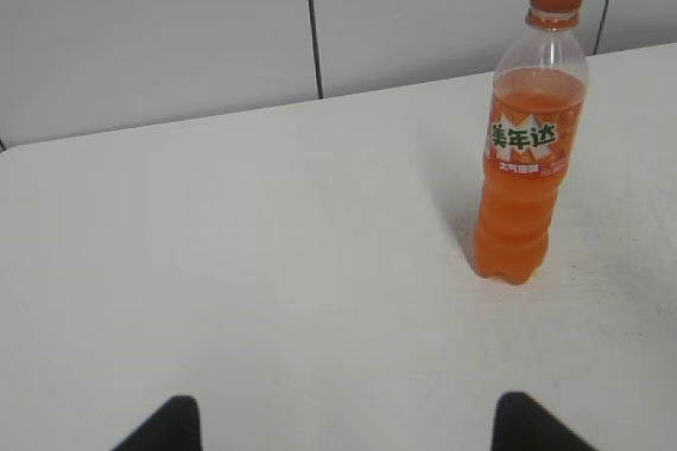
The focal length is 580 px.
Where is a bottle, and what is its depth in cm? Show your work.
Pixel: (542, 71)
Edge pixels: (487, 133), (573, 145)
Span in the image = sqrt((573 - 487)^2 + (145 - 133)^2) = 87 px
Actual span: about 5.7 cm
Depth = focal length * actual span / span in the image = 580 * 5.7 / 87 = 38.0 cm
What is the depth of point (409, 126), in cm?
65.8
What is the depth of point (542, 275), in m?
0.479
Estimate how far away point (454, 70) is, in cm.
75.2
